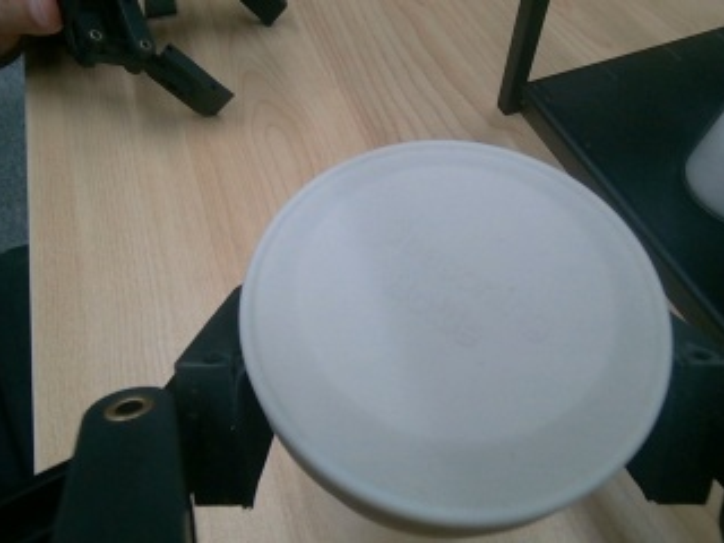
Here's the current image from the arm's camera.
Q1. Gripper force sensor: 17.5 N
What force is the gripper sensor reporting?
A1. The gripper force sensor reports 17.5 N.

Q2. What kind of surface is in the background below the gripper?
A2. It is a light wood-grain tabletop.

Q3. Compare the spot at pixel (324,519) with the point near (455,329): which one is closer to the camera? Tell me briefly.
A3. The point near (455,329).

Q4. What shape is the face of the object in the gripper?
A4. It is round, like a disc.

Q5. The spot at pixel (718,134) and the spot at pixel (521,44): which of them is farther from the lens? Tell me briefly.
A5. The farther one is the spot at pixel (521,44).

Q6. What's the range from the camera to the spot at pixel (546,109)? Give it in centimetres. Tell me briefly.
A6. Roughly 27.0 cm.

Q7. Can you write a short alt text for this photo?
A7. A robot gripper holds a pale item between its black fingers.

